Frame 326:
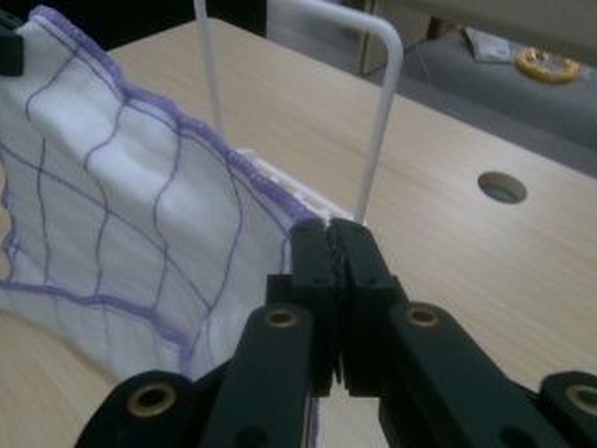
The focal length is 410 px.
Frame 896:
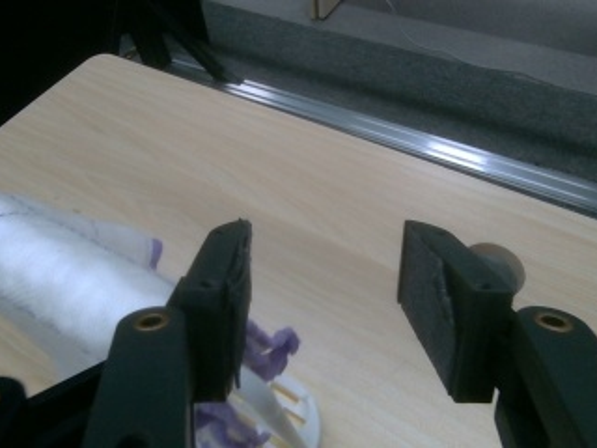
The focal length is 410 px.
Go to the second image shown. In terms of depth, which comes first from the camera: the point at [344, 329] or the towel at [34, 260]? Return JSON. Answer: {"value": "towel at [34, 260]"}
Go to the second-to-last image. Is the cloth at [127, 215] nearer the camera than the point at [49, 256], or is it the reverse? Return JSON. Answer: {"value": "cloth at [127, 215]"}
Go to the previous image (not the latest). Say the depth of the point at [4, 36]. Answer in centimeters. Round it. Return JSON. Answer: {"value_cm": 19}
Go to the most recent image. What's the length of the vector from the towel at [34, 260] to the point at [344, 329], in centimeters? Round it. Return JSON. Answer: {"value_cm": 23}
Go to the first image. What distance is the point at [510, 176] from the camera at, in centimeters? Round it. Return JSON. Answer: {"value_cm": 44}
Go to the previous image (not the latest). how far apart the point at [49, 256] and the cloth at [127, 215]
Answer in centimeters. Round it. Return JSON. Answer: {"value_cm": 9}
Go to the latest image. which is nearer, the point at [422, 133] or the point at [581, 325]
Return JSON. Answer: {"value": "point at [581, 325]"}
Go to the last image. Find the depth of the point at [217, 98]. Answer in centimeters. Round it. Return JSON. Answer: {"value_cm": 47}
